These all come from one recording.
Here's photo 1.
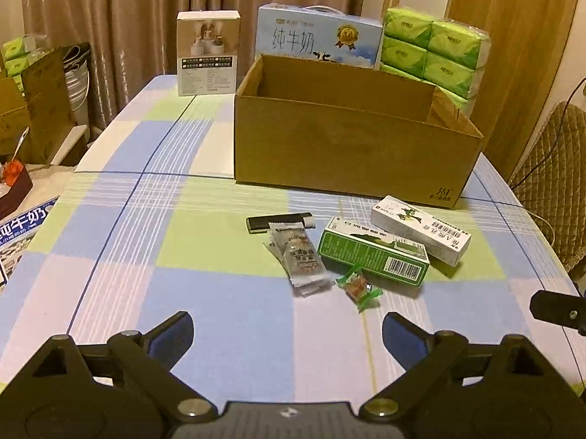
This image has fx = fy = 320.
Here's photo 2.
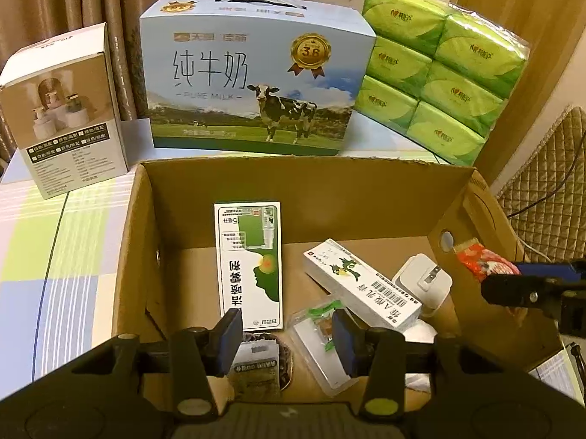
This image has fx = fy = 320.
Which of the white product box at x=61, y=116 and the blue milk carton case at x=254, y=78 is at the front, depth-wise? white product box
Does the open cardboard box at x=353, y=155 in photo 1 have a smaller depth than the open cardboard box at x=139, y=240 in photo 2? No
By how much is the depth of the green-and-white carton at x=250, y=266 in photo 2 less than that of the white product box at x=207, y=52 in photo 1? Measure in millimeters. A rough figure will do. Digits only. 301
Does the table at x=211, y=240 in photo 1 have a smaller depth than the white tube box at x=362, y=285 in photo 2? No
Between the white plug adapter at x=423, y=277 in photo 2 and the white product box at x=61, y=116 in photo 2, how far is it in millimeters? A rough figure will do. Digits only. 435
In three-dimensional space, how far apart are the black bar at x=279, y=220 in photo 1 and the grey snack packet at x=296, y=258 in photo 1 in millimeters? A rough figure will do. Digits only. 73
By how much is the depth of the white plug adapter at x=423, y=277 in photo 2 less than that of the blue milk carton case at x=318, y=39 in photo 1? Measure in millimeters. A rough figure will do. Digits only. 266
